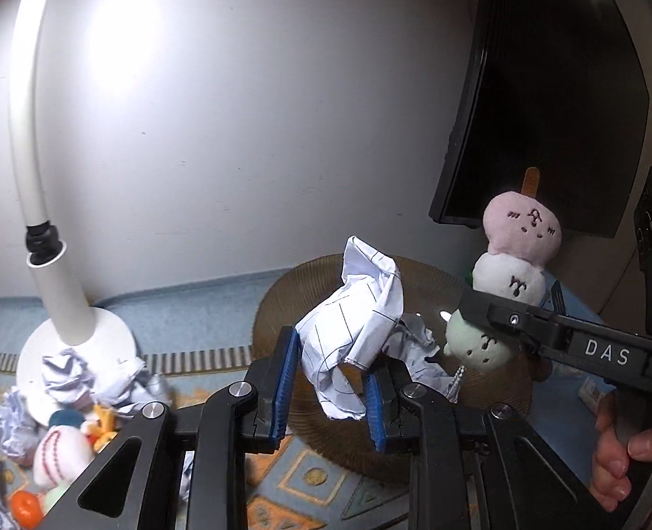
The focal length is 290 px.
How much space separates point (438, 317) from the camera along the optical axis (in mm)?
308

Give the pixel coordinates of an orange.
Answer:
(27, 507)

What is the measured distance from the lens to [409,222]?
0.395 metres

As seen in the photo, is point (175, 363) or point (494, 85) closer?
point (494, 85)

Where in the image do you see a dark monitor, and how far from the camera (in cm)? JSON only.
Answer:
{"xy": [542, 110], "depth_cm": 23.3}

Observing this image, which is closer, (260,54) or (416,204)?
(260,54)

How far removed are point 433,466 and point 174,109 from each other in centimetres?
30.0

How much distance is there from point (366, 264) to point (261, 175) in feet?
0.700

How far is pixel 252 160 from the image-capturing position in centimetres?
27.3

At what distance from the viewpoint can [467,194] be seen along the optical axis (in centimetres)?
26.1

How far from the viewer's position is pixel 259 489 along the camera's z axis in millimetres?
174

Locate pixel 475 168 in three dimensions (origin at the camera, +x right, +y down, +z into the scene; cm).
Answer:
(14.6, -9.4, 24.6)

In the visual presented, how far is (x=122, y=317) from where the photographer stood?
0.918ft

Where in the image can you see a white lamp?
[60,294]

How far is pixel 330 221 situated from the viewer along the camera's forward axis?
348mm

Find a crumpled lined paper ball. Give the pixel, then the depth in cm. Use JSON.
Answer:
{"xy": [357, 318], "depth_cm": 9.8}

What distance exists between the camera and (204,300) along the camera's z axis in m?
0.329

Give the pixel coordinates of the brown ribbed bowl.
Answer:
[494, 389]

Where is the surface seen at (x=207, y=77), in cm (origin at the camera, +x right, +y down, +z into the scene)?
(-10.9, -17.1, 21.0)

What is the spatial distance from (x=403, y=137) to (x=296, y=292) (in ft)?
0.725

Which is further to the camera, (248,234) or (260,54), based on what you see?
(248,234)

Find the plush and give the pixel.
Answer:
(518, 238)

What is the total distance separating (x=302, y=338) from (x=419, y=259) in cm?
37.7
